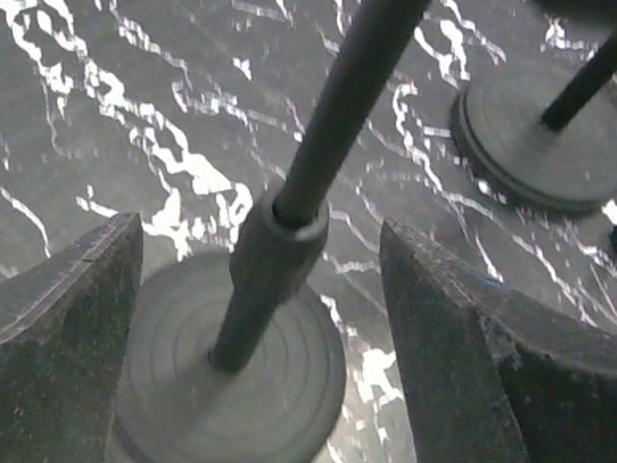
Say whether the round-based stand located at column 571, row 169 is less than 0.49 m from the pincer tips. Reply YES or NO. YES
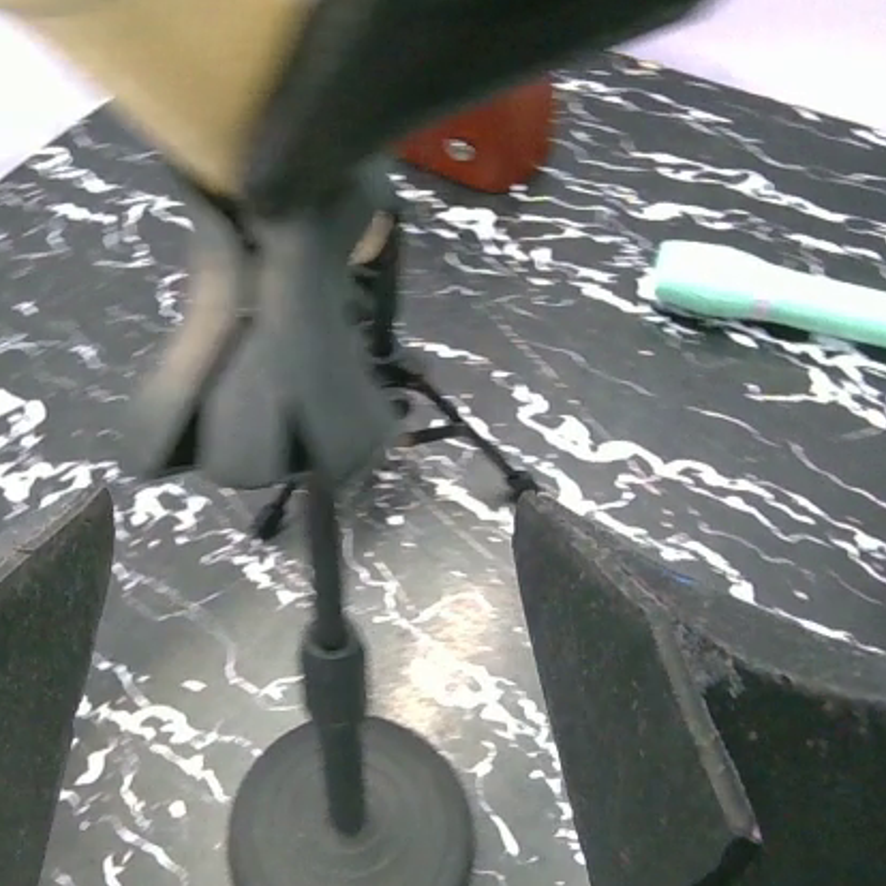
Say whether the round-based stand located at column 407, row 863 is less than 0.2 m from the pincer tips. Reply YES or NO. NO
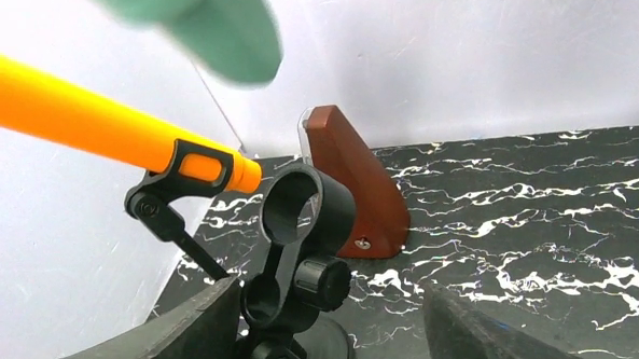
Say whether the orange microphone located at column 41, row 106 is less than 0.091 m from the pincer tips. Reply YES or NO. NO
